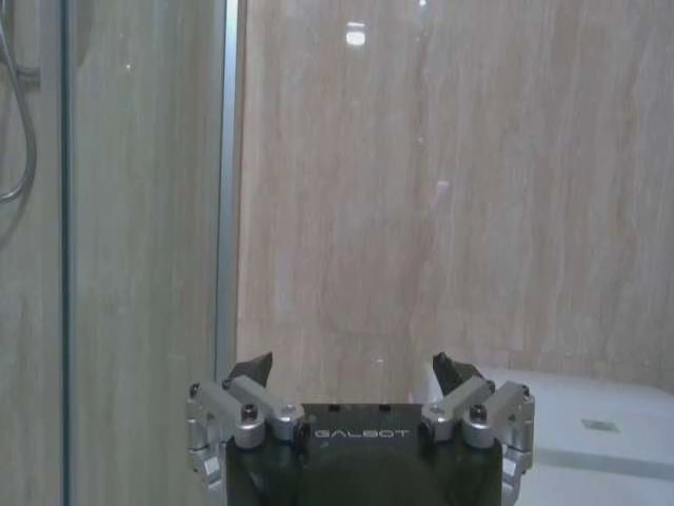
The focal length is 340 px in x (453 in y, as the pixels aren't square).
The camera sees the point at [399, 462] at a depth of 11.0 cm.
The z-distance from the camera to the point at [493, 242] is 66.5 cm.
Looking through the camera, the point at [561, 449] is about 38.9 cm away.
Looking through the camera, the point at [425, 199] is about 66.5 cm away.
